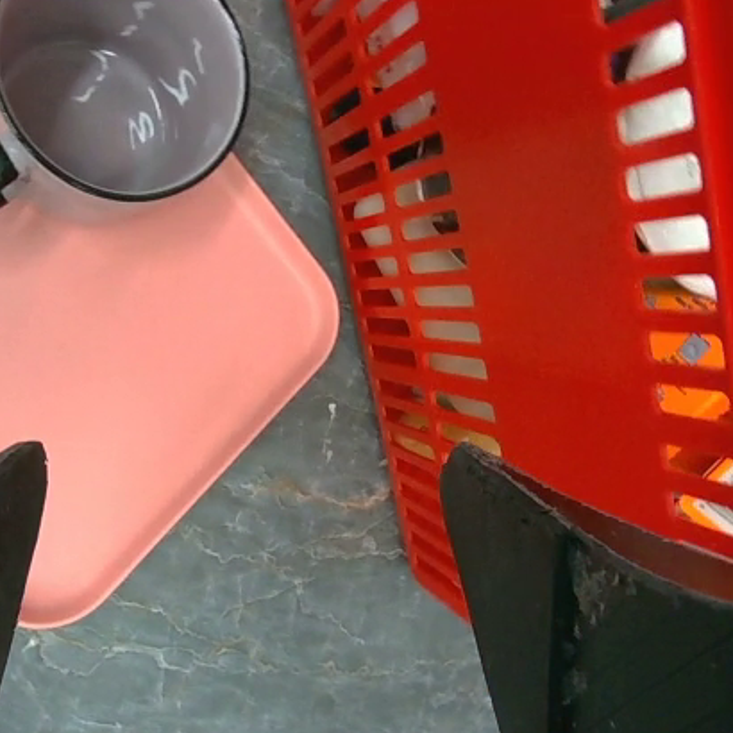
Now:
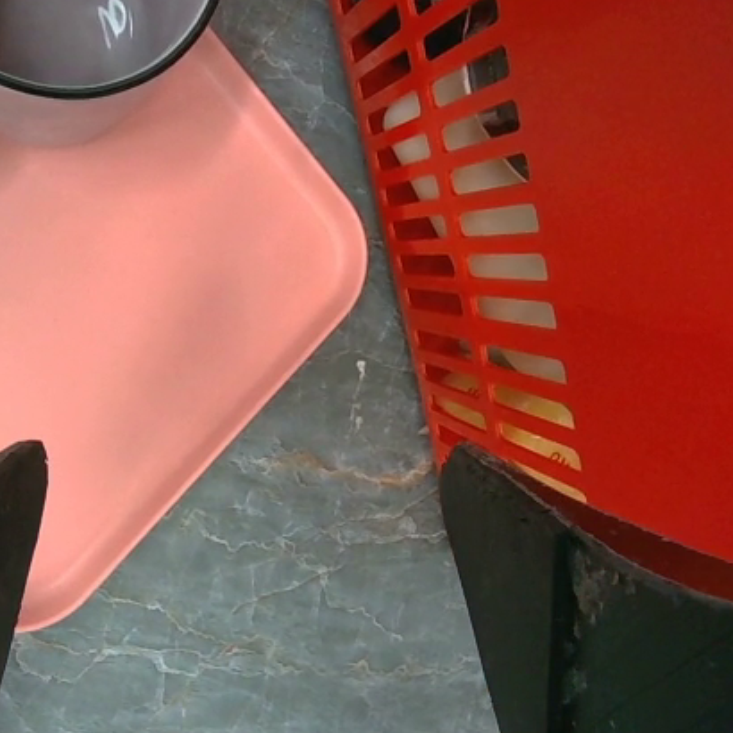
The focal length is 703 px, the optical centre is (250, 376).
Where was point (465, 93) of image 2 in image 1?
[419, 200]
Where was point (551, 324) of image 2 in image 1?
[483, 376]
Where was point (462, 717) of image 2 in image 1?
[414, 714]
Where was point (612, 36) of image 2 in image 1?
[521, 177]
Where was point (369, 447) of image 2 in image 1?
[337, 476]
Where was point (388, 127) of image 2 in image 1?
[358, 217]
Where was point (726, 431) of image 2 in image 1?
[603, 454]
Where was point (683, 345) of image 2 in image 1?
[573, 393]
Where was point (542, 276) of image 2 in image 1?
[476, 339]
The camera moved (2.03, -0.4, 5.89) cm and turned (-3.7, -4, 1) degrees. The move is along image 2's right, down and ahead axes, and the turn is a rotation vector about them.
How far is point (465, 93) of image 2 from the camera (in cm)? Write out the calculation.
In image 1: (419, 200)
Lens distortion: small
With the camera's turn undone = (419, 200) rotated by (3.7, 4, -1) degrees = (472, 143)
Shift in y = 143 − 93 = 50 px
Pixels from centre = 143 − 376 = -233 px
Depth = (focal length × move down − pixels from centre × move ahead) / shift = (703 × (-0.4) − (-233) × 5.89) / 50 = (-281.2 − (-1372.37)) / 50 = 1091.17 / 50 = 21.8 cm
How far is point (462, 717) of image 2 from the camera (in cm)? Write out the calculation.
In image 1: (414, 714)
Lens distortion: small
With the camera's turn undone = (414, 714) rotated by (3.7, 4, -1) degrees = (467, 662)
Shift in y = 662 − 717 = -55 px
Pixels from centre = 662 − 376 = 286 px
Depth = (focal length × move down − pixels from centre × move ahead) / shift = (703 × (-0.4) − 286 × 5.89) / (-55) = (-281.2 − 1684.54) / (-55) = -1965.74 / (-55) = 35.7 cm
